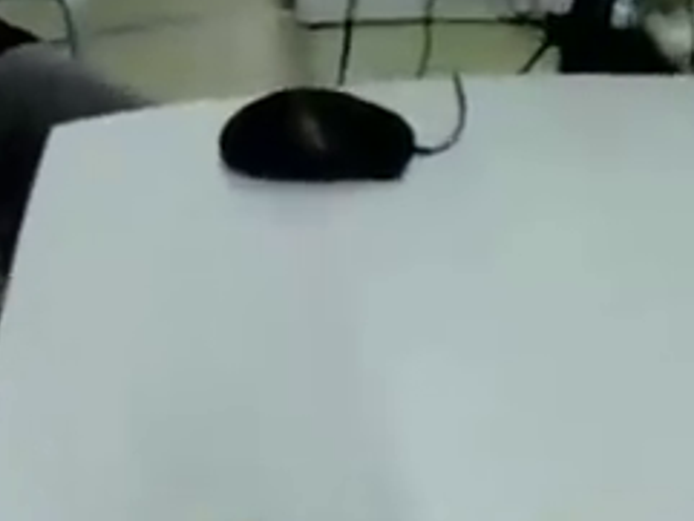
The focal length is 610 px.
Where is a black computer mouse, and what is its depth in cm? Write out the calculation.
Pixel: (321, 130)
Endpoints: (223, 135), (413, 135)
Size in the image = 413 − 223 = 190 px
Physical size ≈ 11.3 cm
Distance from the camera = focal length × physical size / size in the image = 610 × 11.3 / 190 = 36.3 cm
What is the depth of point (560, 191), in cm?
34.5
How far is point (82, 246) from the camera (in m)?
0.324
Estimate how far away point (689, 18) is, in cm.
185.7
